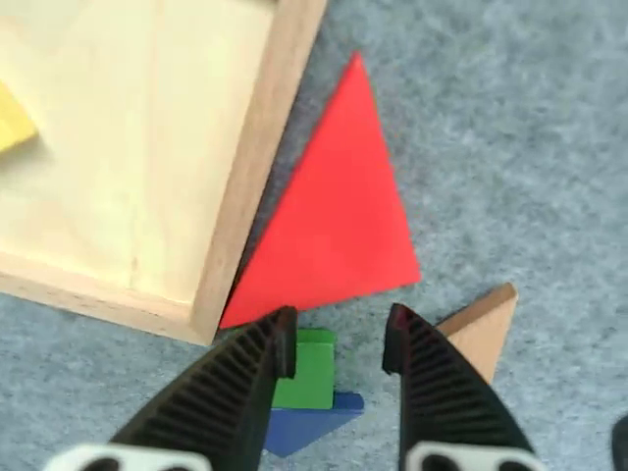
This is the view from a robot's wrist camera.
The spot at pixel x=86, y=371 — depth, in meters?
0.172 m

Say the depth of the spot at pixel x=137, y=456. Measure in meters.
0.071 m

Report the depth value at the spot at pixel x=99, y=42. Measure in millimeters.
105 mm

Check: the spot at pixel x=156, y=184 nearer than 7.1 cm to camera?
no

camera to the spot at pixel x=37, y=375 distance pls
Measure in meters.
0.174 m

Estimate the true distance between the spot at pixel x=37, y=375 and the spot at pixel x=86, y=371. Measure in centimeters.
2.1 cm

